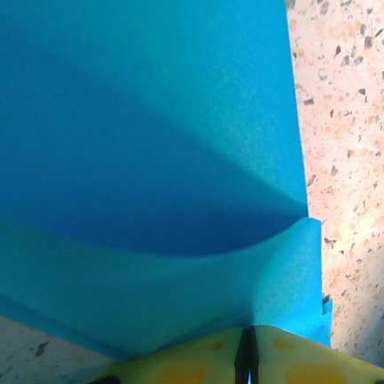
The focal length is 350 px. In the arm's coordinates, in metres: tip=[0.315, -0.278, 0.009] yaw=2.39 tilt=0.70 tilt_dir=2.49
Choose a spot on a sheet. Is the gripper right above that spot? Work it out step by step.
Sheet: at (127, 124)
Where the gripper would land: (245, 340)
Error right in the picture ≈ -0.025 m
Error up in the picture ≈ 0.060 m
Picture right, in the arm's axes = (cos(yaw), sin(yaw)) = (cos(2.39), sin(2.39)) = (-0.731, 0.683)
Picture up, in the arm's axes = (-sin(yaw), cos(yaw)) = (-0.683, -0.731)
Move = error right * picture right + error up * picture up = -0.025 * (-0.731, 0.683) + 0.060 * (-0.683, -0.731) = (-0.023, -0.061) m
Target = tip + move = (0.315, -0.278) + (-0.023, -0.061) = (0.292, -0.339) m
Distance to move = sqrt((-0.023)^2 + (-0.061)^2) = 0.065 m
Lined up (within 0.02 m)? 0.065 >= 0.02, so no
